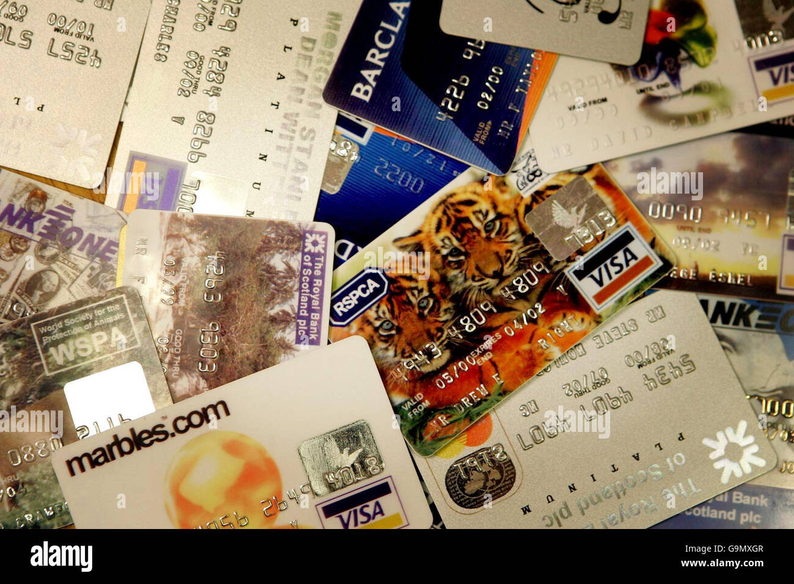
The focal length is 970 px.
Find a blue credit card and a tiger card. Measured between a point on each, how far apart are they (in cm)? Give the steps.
Blue credit card: pixel (381, 186), depth ≈ 26.1 cm
Tiger card: pixel (491, 291), depth ≈ 25.9 cm
Difference in the image plane ≈ 4.1 cm
Depth difference = 26.1 − 25.9 = 0.2 cm
Distance = √(difference in the image plane² + depth difference²) = √(4.1² + 0.2²) = 4.1 cm
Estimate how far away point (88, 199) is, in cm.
26.1
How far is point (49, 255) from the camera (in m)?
0.259
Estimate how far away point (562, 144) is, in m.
0.258
